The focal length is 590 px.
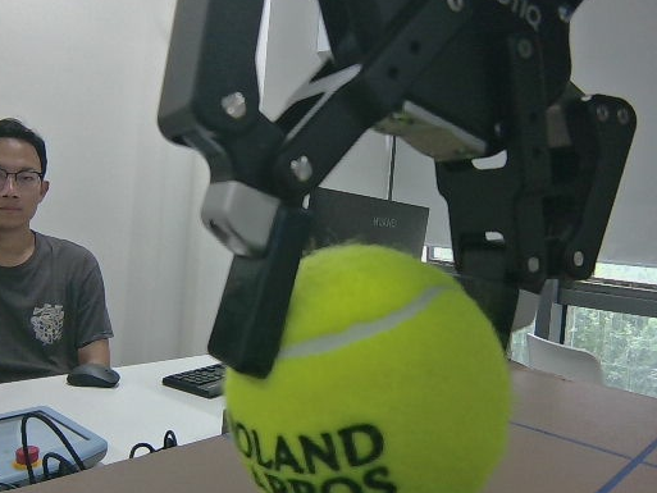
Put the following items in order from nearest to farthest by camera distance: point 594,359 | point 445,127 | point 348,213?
point 445,127, point 348,213, point 594,359

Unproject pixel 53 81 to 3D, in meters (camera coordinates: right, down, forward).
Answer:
(-1.098, -0.659, 2.353)

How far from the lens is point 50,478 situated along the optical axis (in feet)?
2.36

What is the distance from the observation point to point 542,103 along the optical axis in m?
0.16

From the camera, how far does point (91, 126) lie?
2490 mm

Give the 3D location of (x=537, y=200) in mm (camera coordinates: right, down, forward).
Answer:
(60, -13, 171)

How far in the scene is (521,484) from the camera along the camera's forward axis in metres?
0.71

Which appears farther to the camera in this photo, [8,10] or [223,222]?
[8,10]

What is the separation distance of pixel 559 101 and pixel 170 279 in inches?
97.78

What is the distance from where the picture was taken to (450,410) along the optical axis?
127 millimetres

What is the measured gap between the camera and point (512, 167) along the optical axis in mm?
166

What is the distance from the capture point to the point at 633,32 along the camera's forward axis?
2.43m

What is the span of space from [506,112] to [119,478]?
2.008 feet

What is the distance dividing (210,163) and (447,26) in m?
0.07

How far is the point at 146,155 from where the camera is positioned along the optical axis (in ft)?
8.81

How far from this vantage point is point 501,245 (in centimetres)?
18.0

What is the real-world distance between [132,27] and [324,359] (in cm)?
276.9

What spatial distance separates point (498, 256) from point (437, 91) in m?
0.06

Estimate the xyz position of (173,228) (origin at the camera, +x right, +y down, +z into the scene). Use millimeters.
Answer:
(-658, -77, 2523)

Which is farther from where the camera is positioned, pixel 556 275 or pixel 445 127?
pixel 556 275

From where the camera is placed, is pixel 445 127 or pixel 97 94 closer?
pixel 445 127

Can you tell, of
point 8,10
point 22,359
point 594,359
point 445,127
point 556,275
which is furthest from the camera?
point 8,10

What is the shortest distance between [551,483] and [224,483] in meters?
0.39
